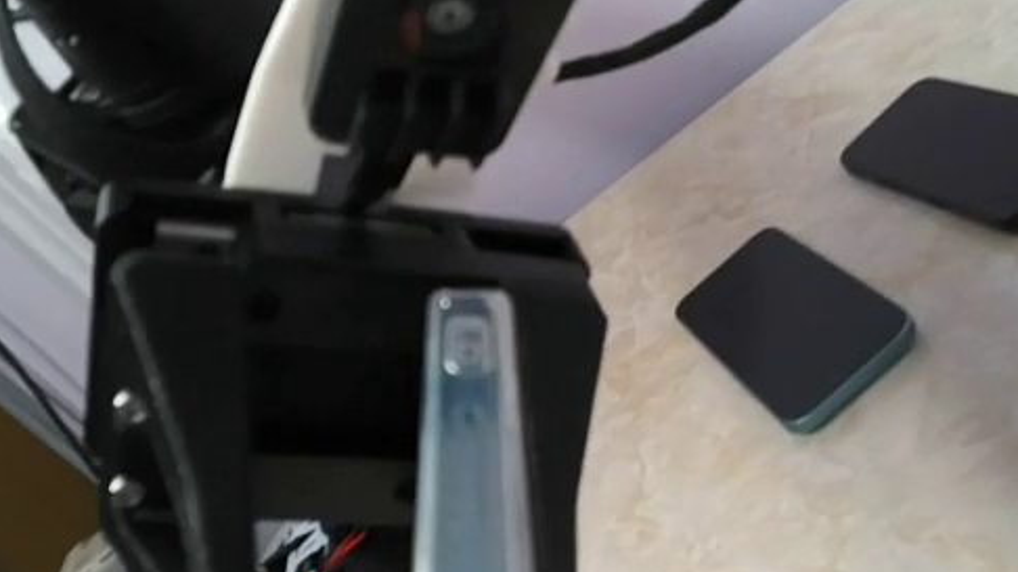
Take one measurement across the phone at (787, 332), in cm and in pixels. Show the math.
Actual size ≈ 7.1 cm
Opposite edges: (739, 381), (847, 273)
Size in the image = √((847 - 739)² + (381 - 273)²) = 153 px
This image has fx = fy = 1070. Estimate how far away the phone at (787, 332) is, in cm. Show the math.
Distance from the camera = focal length · actual size / size in the image = 1070 · 7.1 / 153 = 49.7 cm
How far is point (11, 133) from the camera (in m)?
0.33
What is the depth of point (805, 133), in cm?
60.2
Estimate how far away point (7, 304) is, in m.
0.81
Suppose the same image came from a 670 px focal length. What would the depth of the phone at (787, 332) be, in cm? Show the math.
Distance from the camera = focal length · actual size / size in the image = 670 · 7.1 / 153 = 31.1 cm
